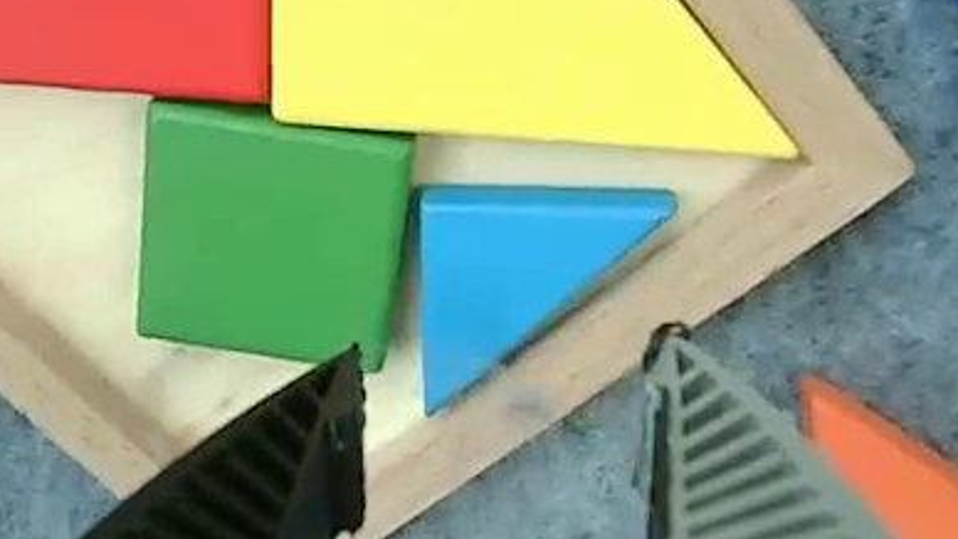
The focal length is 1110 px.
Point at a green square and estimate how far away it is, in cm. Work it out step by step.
Pixel: (270, 221)
Endpoints: (143, 215), (400, 252)
Span in the image = √((400 - 143)² + (252 - 215)²) = 260 px
Actual span ≈ 3.6 cm
Depth = focal length × actual span / span in the image = 1110 × 3.6 / 260 = 15.4 cm
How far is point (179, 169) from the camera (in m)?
0.15
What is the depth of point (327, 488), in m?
0.12
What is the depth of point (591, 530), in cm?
18.1
